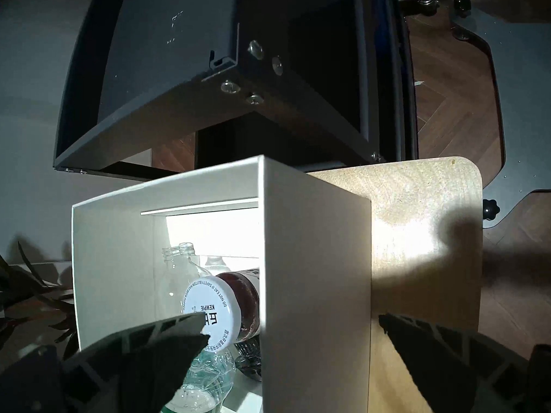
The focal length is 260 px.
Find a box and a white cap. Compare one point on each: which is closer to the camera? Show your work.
Box: at (303, 390), depth ≈ 12.1 cm
White cap: at (209, 295), depth ≈ 18.5 cm
Depths: 12.1 < 18.5
Answer: box
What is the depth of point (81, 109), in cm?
32.7
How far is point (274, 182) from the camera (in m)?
0.10
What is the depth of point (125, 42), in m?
0.32
